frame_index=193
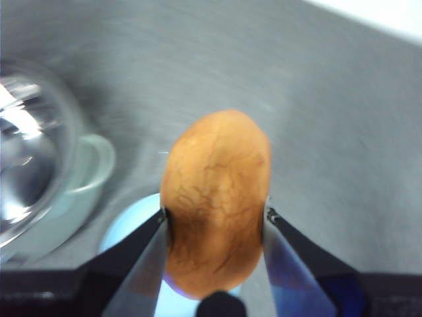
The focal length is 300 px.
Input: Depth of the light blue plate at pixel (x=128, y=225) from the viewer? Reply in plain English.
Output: Close to 44 centimeters.
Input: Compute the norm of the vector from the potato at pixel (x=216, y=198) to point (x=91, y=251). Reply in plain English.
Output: The distance is about 39 centimeters.
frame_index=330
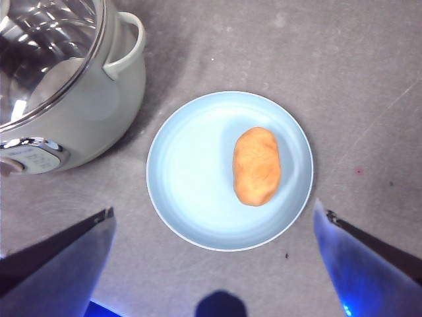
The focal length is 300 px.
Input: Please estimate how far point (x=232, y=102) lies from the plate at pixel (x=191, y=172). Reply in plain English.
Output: Around 11 centimeters, point to point.
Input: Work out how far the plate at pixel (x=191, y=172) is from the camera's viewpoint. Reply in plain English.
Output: Looks like 38 centimeters.
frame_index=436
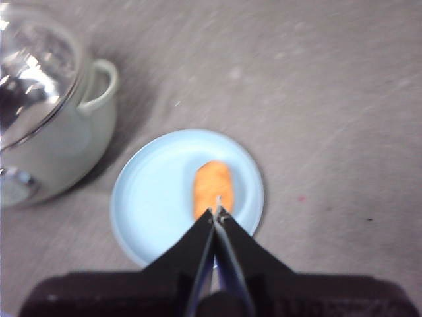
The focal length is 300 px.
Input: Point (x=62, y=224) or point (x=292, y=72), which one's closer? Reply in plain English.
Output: point (x=62, y=224)
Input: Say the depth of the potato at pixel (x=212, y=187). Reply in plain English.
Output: Somewhere near 36 centimeters.
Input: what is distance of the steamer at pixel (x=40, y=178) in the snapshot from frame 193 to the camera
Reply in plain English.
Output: It's about 43 centimeters away.
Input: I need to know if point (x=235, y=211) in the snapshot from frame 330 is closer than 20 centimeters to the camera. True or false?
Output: false
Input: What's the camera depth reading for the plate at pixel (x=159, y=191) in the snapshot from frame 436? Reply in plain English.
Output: Its depth is about 42 centimeters.
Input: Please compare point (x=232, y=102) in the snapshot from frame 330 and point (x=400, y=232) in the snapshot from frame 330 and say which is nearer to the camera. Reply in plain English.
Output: Closer: point (x=400, y=232) in the snapshot from frame 330
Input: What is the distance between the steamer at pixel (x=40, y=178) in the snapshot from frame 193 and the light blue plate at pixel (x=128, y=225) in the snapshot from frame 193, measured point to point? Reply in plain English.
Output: Looks like 14 centimeters.
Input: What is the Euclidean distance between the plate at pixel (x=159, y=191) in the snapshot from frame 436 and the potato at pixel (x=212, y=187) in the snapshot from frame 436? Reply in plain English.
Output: Best guess: 10 centimeters.
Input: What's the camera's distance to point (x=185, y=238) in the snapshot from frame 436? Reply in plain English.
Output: Looks like 10 centimeters.
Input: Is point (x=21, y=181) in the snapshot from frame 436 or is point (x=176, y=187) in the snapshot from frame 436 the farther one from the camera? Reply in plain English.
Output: Point (x=176, y=187) in the snapshot from frame 436 is farther.
